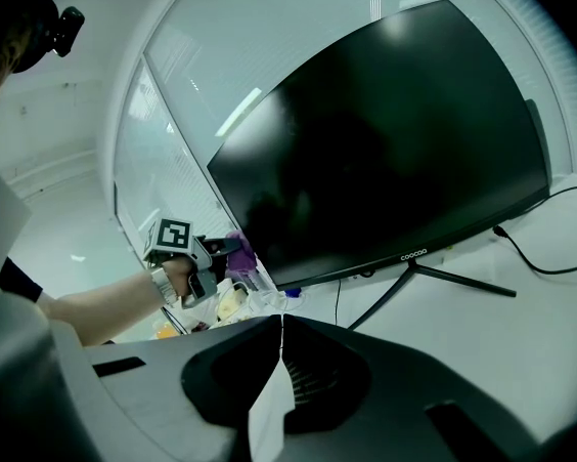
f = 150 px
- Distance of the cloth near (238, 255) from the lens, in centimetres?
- Around 34.5 centimetres
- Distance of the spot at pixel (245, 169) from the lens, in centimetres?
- Around 28.7 centimetres
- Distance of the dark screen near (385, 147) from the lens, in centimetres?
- Around 17.8 centimetres
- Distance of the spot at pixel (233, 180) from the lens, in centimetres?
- Around 30.9 centimetres
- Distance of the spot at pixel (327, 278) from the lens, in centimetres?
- Around 29.9 centimetres
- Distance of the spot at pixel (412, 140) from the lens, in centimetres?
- Around 15.9 centimetres
